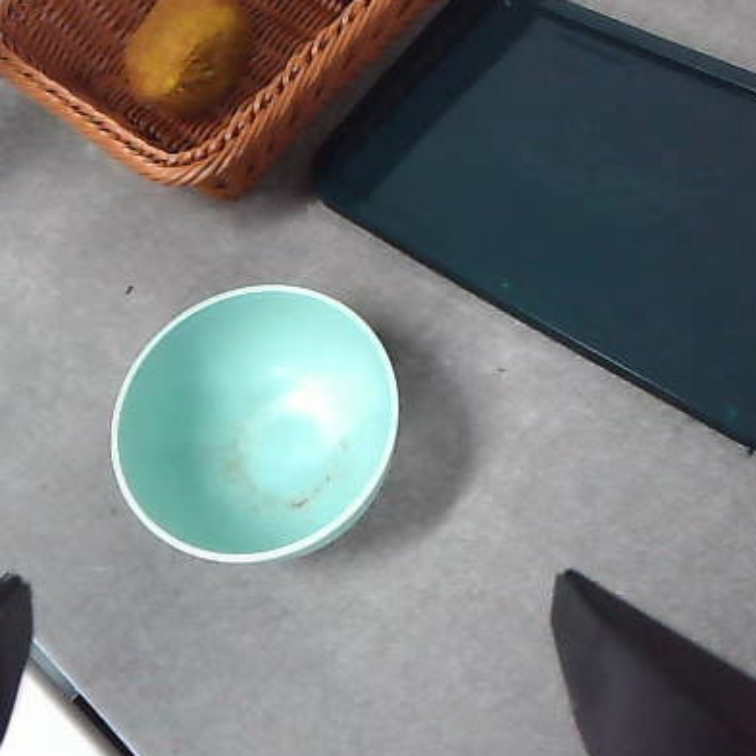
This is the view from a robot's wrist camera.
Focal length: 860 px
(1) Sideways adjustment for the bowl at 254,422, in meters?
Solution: 0.018 m left
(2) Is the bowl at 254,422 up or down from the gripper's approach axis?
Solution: down
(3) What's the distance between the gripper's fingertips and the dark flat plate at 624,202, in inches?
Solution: about 13.4 in
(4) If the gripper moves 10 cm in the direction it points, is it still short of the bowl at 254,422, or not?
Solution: yes
